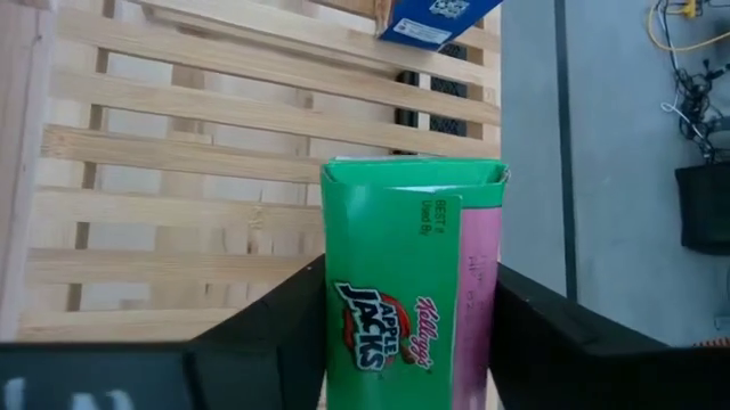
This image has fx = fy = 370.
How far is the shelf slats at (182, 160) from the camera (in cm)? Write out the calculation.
Actual span ≈ 1.4 cm
Endpoints: (181, 171), (184, 143)
Span in pixels = √((184 − 181)² + (171 − 143)²) = 28 px
Depth = focal length × actual span / span in pixels = 370 × 1.4 / 28 = 18.5 cm
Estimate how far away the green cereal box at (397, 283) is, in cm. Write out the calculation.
Actual span ≈ 3.8 cm
Endpoints: (326, 283), (495, 283)
Span in pixels = 495 − 326 = 169 px
Depth = focal length × actual span / span in pixels = 370 × 3.8 / 169 = 8.3 cm
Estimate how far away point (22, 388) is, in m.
0.036
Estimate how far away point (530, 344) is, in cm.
7.0
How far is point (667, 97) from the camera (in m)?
1.994
